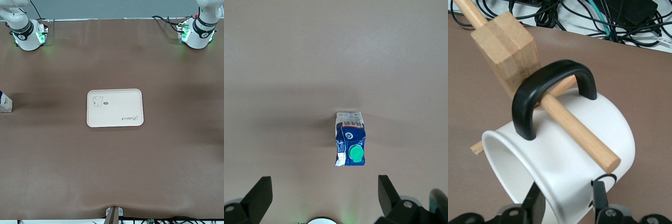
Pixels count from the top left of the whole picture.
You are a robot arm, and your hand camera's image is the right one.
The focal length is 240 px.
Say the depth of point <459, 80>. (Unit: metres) ~0.514 metres
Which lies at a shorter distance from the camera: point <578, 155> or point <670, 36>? point <578, 155>
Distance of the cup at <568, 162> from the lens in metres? ~0.153 metres
